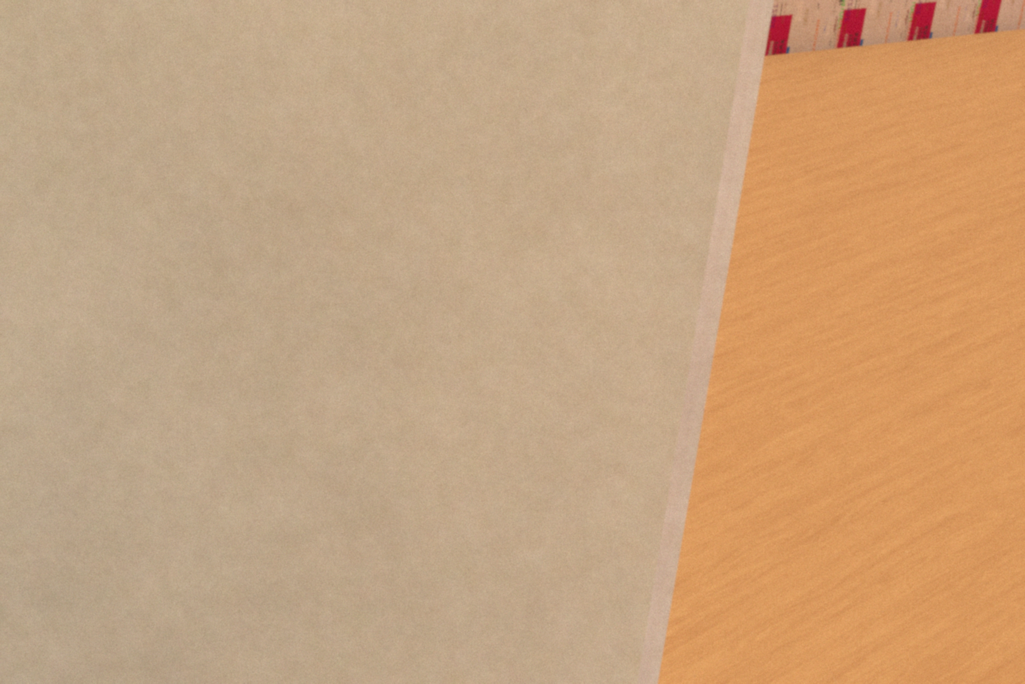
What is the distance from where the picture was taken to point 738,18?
0.247 meters

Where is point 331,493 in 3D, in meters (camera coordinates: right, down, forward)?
(-0.027, 0.022, 0.280)

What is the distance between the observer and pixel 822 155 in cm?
320.0

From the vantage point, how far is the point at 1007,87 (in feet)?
12.129

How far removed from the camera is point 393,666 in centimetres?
29.2

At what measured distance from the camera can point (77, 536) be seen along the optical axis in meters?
0.285

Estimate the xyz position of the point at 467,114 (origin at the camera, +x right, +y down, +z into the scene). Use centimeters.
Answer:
(-0.6, -3.0, 25.4)

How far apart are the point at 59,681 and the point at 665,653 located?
5.072 ft

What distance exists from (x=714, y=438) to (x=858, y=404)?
23.1cm

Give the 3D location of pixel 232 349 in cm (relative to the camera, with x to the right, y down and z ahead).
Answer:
(-4.0, 0.1, 27.0)

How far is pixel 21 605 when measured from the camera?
0.952 ft

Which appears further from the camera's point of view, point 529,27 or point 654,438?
point 654,438

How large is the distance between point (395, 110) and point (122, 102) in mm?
37

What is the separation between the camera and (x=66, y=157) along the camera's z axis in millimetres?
259

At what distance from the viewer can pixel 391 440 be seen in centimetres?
27.6

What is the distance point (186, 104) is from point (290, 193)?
0.018 m

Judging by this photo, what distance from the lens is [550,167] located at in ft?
0.843

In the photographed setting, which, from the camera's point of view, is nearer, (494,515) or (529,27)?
(529,27)

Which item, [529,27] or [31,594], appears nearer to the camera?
[529,27]

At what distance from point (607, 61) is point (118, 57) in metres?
0.065

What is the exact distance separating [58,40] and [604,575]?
0.110 metres
